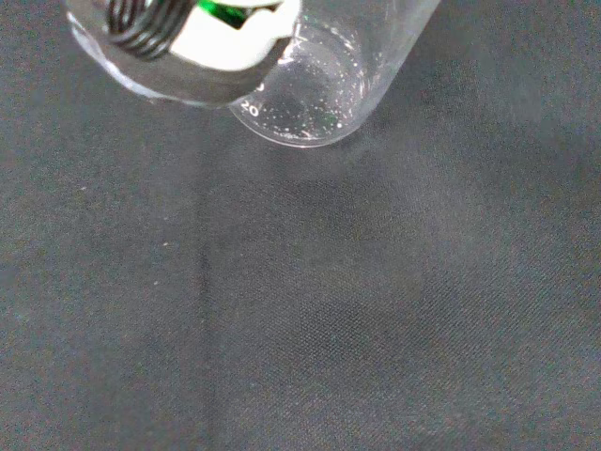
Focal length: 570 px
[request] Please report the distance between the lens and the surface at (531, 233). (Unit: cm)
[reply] Roughly 18.1 centimetres from the viewpoint.
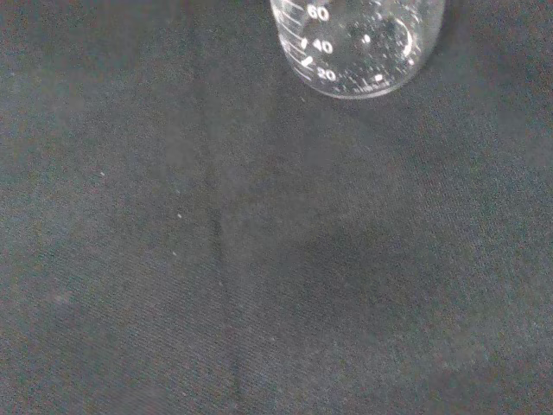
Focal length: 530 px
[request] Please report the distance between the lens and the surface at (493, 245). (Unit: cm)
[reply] Roughly 15.3 centimetres from the viewpoint.
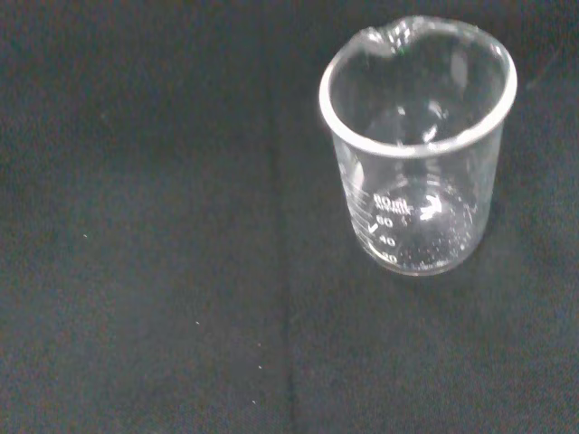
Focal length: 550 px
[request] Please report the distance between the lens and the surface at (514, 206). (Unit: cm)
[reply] Roughly 22.5 centimetres from the viewpoint.
